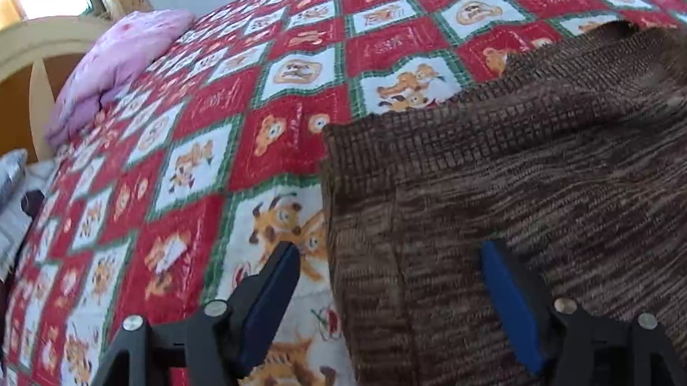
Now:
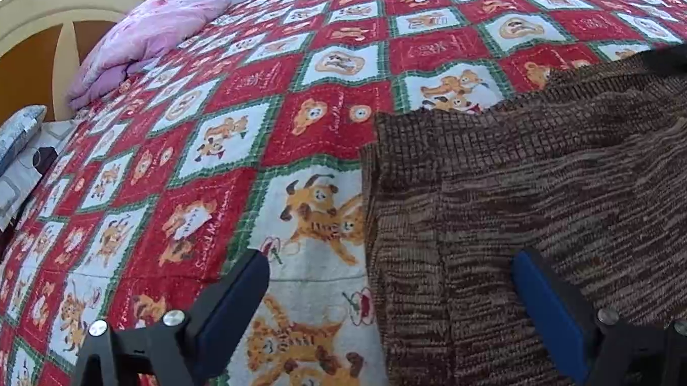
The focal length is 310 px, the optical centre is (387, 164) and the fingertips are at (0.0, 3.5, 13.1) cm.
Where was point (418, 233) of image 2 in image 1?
[376, 246]
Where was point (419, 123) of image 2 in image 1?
[370, 130]
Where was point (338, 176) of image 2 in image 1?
[300, 193]
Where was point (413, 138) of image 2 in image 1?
[364, 147]
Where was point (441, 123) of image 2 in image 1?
[391, 128]
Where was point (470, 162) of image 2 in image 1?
[423, 166]
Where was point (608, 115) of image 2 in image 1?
[574, 98]
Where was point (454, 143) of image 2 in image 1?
[406, 148]
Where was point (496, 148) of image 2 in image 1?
[450, 149]
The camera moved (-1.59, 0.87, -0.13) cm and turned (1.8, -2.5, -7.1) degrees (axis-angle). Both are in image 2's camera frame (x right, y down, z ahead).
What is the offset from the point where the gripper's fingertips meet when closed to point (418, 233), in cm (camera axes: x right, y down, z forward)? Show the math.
In image 1: (376, 246)
Lens distortion: small
With the camera's turn undone = (376, 246) rotated by (-1.8, 2.5, 7.1) degrees = (379, 255)
Shift in x = 379 - 418 = -39 px
Pixels from centre = 379 - 387 = -8 px
Depth = (focal length × move right - pixels from centre × move ahead) / shift = (310 × (-1.59) - (-8) × (-0.13)) / (-39) = (-492.9 - 1.04) / (-39) = -493.94 / (-39) = 12.7 cm
Right of the camera = (x - centre x) × depth / focal length = (418 - 387) × 12.7 / 310 = 1.3 cm
Down from the camera = (y - centre y) × depth / focal length = (233 - 164) × 12.7 / 310 = 2.8 cm
From the fingertips = (right, down, depth) - fingertips = (1.3, 2.8, 12.7) - (0.0, 3.5, 13.1) = (1.3, -0.7, -0.4) cm
If I closed now, would that point be between the fingertips? yes
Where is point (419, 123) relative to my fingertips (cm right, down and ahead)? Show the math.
In image 1: (370, 130)
Lens distortion: small
With the camera's turn undone = (370, 130) rotated by (-1.8, 2.5, 7.1) degrees = (387, 139)
Shift in x = 387 - 419 = -32 px
Pixels from centre = 387 - 387 = 0 px
Depth = (focal length × move right - pixels from centre × move ahead) / shift = (310 × (-1.59) - 0 × (-0.13)) / (-32) = (-492.9 - 0) / (-32) = -492.9 / (-32) = 15.4 cm
Right of the camera = (x - centre x) × depth / focal length = (419 - 387) × 15.4 / 310 = 1.6 cm
Down from the camera = (y - centre y) × depth / focal length = (123 - 164) × 15.4 / 310 = -2.0 cm
From the fingertips = (right, down, depth) - fingertips = (1.6, -2.0, 15.4) - (0.0, 3.5, 13.1) = (1.6, -5.5, 2.3) cm
If I closed now, would that point be between the fingertips? no
